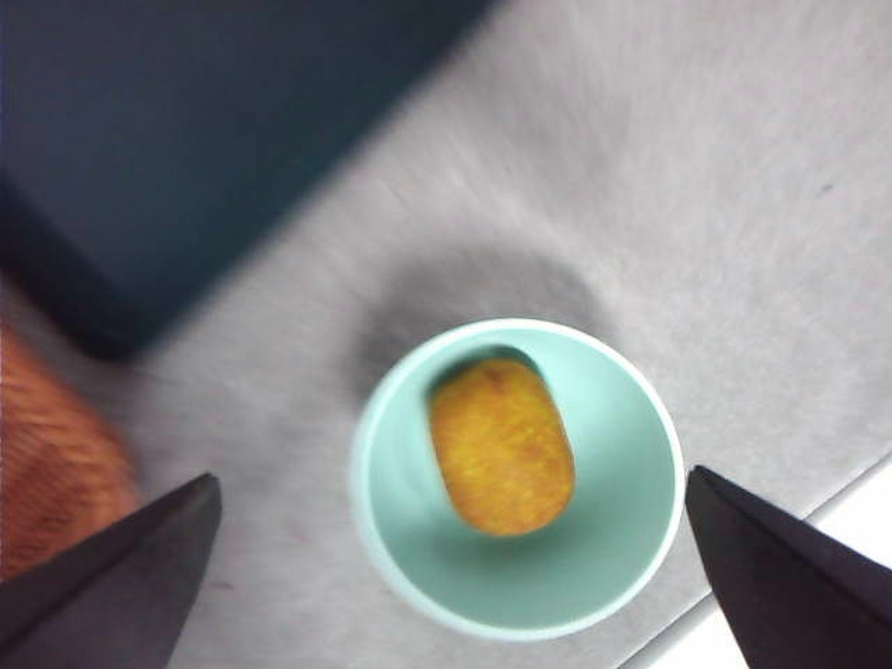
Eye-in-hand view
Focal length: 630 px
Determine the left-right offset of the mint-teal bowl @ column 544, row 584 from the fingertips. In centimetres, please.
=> right 3.5 cm
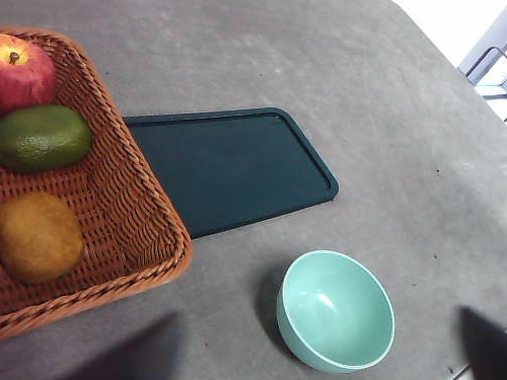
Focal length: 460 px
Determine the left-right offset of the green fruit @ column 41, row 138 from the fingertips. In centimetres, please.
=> left 23.5 cm
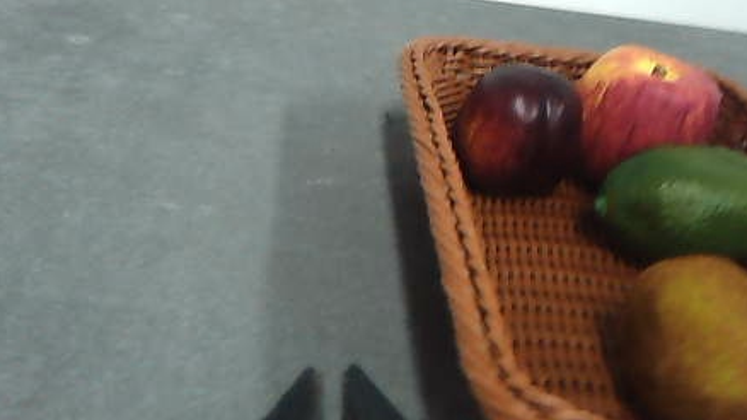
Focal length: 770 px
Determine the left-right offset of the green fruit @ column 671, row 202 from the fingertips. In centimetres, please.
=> right 14.7 cm
